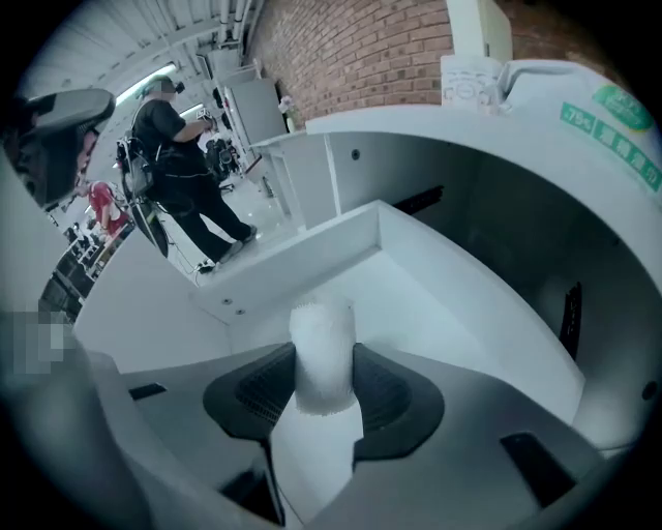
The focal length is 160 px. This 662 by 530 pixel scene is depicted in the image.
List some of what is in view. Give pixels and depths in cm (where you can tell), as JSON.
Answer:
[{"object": "drawer floor", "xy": [414, 301]}, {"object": "small white fuzzy cylinder", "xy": [323, 336], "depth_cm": 9.5}]

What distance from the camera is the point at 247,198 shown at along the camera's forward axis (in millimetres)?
2082

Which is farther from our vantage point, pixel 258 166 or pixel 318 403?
pixel 258 166

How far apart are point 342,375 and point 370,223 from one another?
0.692ft

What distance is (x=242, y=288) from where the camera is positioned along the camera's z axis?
0.202 metres

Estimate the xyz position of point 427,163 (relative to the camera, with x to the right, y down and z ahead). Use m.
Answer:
(0.188, -0.199, 0.238)

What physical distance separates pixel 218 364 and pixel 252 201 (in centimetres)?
236.1

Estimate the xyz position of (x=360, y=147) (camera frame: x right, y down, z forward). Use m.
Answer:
(0.041, -0.156, 0.173)

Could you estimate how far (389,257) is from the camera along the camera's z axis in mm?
255

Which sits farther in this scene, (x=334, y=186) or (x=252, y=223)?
(x=252, y=223)

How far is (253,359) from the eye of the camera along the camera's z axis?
0.245 feet

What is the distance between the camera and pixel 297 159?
607 mm

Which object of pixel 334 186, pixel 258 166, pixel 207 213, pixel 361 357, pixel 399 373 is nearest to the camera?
pixel 399 373

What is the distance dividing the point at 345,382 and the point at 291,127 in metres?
1.617

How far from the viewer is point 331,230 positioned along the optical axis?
0.214 m

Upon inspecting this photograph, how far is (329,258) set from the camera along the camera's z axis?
244mm

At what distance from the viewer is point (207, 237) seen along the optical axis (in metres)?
0.968

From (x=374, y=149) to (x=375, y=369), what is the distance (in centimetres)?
24.6
